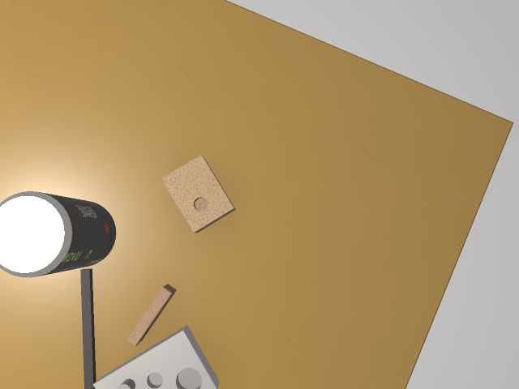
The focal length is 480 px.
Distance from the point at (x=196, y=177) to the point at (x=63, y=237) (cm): 14 cm
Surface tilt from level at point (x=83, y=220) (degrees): 90 degrees
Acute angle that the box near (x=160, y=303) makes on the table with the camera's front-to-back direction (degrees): 35 degrees
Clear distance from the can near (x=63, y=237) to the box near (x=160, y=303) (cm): 7 cm
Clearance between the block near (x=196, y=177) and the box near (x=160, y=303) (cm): 6 cm
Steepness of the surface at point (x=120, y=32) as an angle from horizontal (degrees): 0 degrees
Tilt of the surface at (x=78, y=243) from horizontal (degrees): 90 degrees
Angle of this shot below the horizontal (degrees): 86 degrees
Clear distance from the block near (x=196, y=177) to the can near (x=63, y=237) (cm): 6 cm
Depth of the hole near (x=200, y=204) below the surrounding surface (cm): 1 cm
